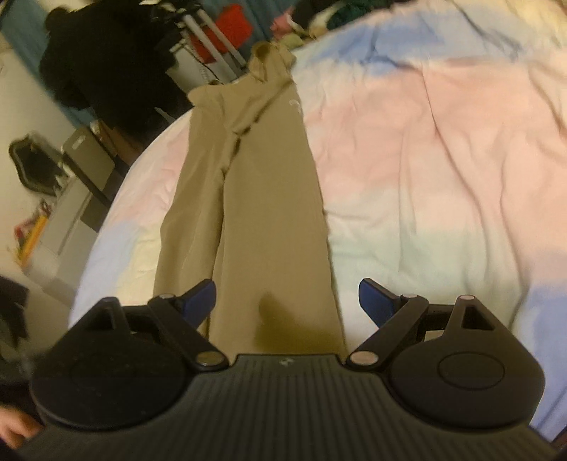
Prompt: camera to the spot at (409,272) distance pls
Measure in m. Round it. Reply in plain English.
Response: In camera coordinates, the spot at (409,272) has a depth of 0.17m.

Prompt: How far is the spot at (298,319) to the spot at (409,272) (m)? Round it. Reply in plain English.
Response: The spot at (298,319) and the spot at (409,272) sit about 0.09m from each other.

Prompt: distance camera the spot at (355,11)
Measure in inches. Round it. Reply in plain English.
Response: The camera sees the spot at (355,11) at a depth of 33in.

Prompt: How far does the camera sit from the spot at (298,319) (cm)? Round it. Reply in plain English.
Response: The camera is separated from the spot at (298,319) by 18cm.

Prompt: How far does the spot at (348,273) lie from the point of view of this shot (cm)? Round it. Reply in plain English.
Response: From where the picture was taken, the spot at (348,273) is about 20cm away.

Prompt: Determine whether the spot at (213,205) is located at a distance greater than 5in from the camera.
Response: yep

